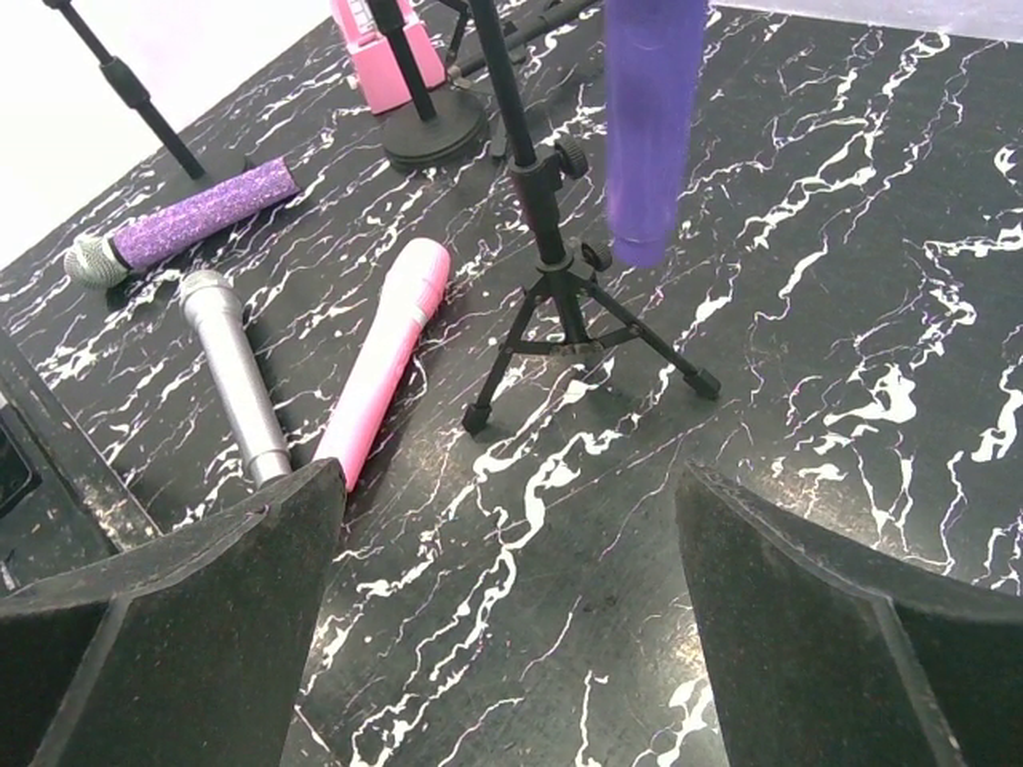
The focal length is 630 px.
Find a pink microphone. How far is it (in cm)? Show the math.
Position in the image: (417, 278)
Endpoints: (360, 351), (403, 371)
Size in pixels = √((403 − 360)² + (371 − 351)²) = 47 px
Physical size ≈ 3.5 cm
Distance from the camera = focal length × physical size / size in pixels = 630 × 3.5 / 47 = 46.9 cm
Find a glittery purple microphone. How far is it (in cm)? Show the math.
Position in the image: (98, 262)
Endpoints: (66, 272), (295, 183)
Size in pixels = √((295 − 66)² + (272 − 183)²) = 246 px
Physical size ≈ 23.7 cm
Distance from the camera = focal length × physical size / size in pixels = 630 × 23.7 / 246 = 60.7 cm
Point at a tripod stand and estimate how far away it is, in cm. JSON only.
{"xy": [537, 168], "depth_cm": 29.8}
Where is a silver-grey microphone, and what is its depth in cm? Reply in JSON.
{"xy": [211, 307], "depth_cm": 51.0}
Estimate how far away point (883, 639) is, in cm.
6.6
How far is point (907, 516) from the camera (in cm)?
32.4
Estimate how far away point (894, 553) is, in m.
0.317
